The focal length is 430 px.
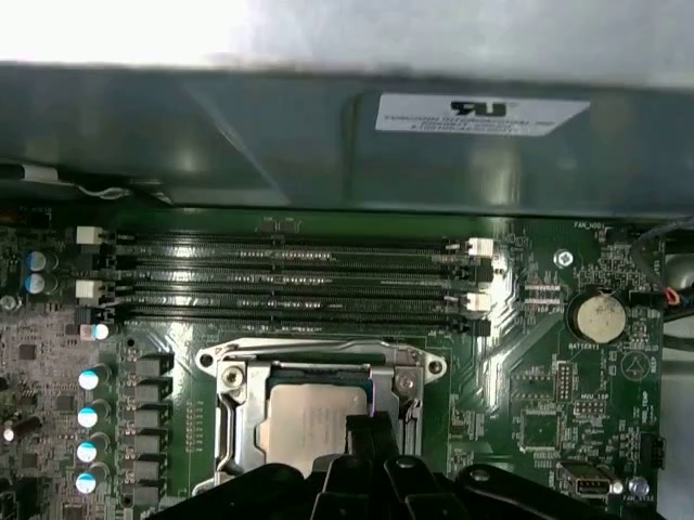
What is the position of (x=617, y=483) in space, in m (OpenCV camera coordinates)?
(0.107, 0.086, 0.167)

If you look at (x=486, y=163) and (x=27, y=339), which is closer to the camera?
(x=486, y=163)

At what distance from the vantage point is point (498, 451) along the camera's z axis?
17.8cm

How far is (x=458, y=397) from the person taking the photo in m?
0.18

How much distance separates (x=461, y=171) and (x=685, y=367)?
0.17 m

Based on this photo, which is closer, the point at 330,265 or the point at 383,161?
the point at 383,161

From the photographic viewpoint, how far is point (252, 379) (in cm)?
17.1

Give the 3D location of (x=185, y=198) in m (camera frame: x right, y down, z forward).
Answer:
(-0.062, -0.026, 0.167)

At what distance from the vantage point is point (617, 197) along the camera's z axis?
0.13 metres

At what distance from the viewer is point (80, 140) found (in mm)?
96

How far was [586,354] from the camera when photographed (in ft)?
0.58

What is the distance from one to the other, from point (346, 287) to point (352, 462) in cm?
7.6

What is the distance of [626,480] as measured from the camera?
0.18 meters

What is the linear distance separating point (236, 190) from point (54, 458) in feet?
0.46

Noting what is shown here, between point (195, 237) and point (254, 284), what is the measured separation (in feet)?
0.10

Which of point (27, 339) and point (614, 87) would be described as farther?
point (27, 339)

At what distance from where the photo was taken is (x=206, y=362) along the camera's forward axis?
0.578 feet

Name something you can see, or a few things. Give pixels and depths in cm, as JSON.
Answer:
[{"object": "coin battery", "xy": [599, 316], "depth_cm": 17.2}, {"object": "cpu cover", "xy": [233, 404], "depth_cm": 17.3}]
